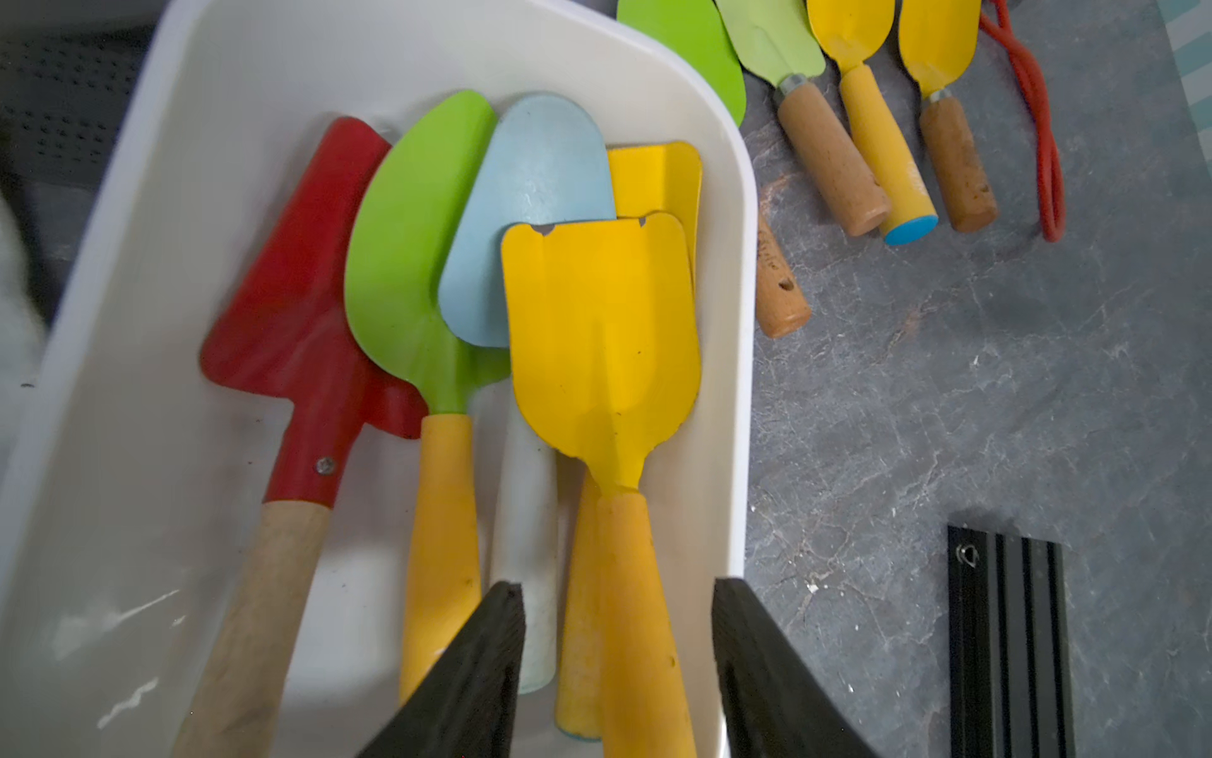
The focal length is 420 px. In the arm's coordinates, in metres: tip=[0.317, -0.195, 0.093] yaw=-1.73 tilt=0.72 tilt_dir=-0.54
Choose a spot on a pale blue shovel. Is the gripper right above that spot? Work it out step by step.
Pale blue shovel: at (531, 198)
Where the gripper would land: (559, 549)
Offset right in the picture ≈ -0.015 m
Offset up in the picture ≈ 0.118 m
Picture right, in the arm's axes = (cos(yaw), sin(yaw)) = (cos(-1.73), sin(-1.73)) = (-0.159, -0.987)
Picture up, in the arm's axes = (-sin(yaw), cos(yaw)) = (0.987, -0.159)
Move = offset right × picture right + offset up × picture up = -0.015 × (-0.159, -0.987) + 0.118 × (0.987, -0.159) = (0.119, -0.004) m
Target = tip + move = (0.317, -0.195) + (0.119, -0.004) = (0.436, -0.199) m
Length of the move = √(0.119² + (-0.004)²) = 0.119 m
Lined up (within 0.02 m)? 0.119 ≥ 0.02, so no
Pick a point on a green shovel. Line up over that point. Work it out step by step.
Green shovel: at (408, 262)
Where the gripper would land: (559, 549)
Offset right in the picture ≈ -0.056 m
Offset up in the picture ≈ 0.093 m
Picture right, in the arm's axes = (cos(yaw), sin(yaw)) = (cos(-1.73), sin(-1.73)) = (-0.159, -0.987)
Picture up, in the arm's axes = (-sin(yaw), cos(yaw)) = (0.987, -0.159)
Move = offset right × picture right + offset up × picture up = -0.056 × (-0.159, -0.987) + 0.093 × (0.987, -0.159) = (0.101, 0.040) m
Target = tip + move = (0.317, -0.195) + (0.101, 0.040) = (0.418, -0.155) m
Length of the move = √(0.101² + 0.040²) = 0.109 m
Lined up before the move (within 0.02 m)? 0.109 ≥ 0.02, so no
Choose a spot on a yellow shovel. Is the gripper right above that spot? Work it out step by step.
Yellow shovel: at (604, 340)
Where the gripper would land: (559, 549)
Offset right in the picture ≈ 0.011 m
Offset up in the picture ≈ 0.069 m
Picture right, in the arm's axes = (cos(yaw), sin(yaw)) = (cos(-1.73), sin(-1.73)) = (-0.159, -0.987)
Picture up, in the arm's axes = (-sin(yaw), cos(yaw)) = (0.987, -0.159)
Move = offset right × picture right + offset up × picture up = 0.011 × (-0.159, -0.987) + 0.069 × (0.987, -0.159) = (0.066, -0.022) m
Target = tip + move = (0.317, -0.195) + (0.066, -0.022) = (0.383, -0.217) m
Length of the move = √(0.066² + (-0.022)²) = 0.070 m
Lined up (within 0.02 m)? 0.070 ≥ 0.02, so no
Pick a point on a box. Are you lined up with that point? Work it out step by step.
Box: at (197, 99)
Where the gripper would land: (559, 549)
Offset right in the picture ≈ -0.099 m
Offset up in the picture ≈ 0.110 m
Picture right, in the arm's axes = (cos(yaw), sin(yaw)) = (cos(-1.73), sin(-1.73)) = (-0.159, -0.987)
Picture up, in the arm's axes = (-sin(yaw), cos(yaw)) = (0.987, -0.159)
Move = offset right × picture right + offset up × picture up = -0.099 × (-0.159, -0.987) + 0.110 × (0.987, -0.159) = (0.124, 0.080) m
Target = tip + move = (0.317, -0.195) + (0.124, 0.080) = (0.441, -0.115) m
Length of the move = √(0.124² + 0.080²) = 0.148 m
Lined up (within 0.02 m)? 0.148 ≥ 0.02, so no
